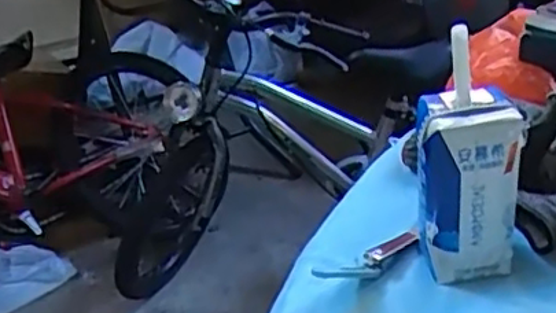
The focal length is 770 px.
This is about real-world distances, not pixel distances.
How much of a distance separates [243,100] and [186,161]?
0.685 feet

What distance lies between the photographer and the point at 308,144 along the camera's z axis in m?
1.704

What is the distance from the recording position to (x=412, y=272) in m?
0.451

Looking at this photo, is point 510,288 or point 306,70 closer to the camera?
point 510,288

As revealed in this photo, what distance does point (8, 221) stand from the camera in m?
1.839

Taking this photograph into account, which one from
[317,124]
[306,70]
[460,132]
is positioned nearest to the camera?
[460,132]

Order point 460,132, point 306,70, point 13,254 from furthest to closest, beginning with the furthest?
1. point 306,70
2. point 13,254
3. point 460,132

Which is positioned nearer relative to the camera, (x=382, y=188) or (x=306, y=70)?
(x=382, y=188)

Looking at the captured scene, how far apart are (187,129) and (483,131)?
124.6cm

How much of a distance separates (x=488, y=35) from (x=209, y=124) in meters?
1.001

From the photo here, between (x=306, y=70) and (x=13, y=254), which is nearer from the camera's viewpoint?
(x=13, y=254)

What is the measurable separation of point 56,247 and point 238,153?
629 millimetres

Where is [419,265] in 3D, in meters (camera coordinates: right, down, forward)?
(0.084, 0.065, 0.456)

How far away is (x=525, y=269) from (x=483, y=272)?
0.087 feet

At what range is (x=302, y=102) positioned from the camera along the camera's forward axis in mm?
1597

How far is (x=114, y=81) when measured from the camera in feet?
7.539

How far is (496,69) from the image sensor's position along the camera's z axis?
58.6 cm

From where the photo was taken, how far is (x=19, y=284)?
195.6 cm

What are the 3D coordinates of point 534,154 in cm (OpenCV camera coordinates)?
(16.4, -0.1, 48.9)

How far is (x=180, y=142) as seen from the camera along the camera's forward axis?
5.401ft

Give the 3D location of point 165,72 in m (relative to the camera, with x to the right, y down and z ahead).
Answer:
(-0.314, -0.236, 2.155)

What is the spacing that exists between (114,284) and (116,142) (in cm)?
36.8

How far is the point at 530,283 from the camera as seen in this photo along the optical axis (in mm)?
434
